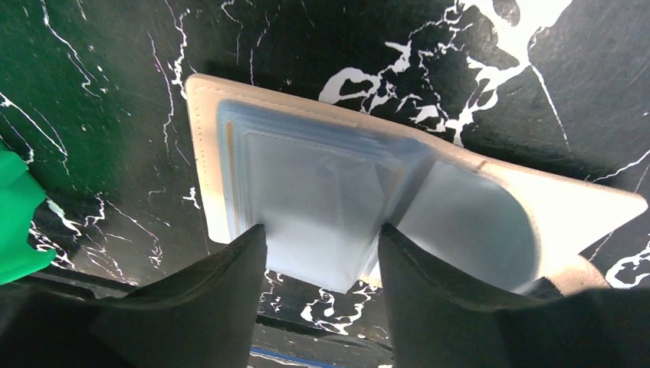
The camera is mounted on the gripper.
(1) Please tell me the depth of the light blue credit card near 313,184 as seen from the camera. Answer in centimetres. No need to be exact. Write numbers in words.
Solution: twelve centimetres
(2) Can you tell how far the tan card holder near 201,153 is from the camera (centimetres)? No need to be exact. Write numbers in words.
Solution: fourteen centimetres
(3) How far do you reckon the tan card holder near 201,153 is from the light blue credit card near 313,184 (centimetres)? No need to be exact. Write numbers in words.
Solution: five centimetres
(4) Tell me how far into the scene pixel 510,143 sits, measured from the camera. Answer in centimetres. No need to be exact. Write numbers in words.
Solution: eleven centimetres
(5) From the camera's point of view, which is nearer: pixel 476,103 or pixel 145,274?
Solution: pixel 476,103
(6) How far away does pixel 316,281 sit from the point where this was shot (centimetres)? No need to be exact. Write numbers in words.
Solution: seventeen centimetres
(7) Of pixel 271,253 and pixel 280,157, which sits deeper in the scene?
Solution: pixel 271,253
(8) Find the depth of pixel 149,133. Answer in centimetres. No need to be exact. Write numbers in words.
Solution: fourteen centimetres
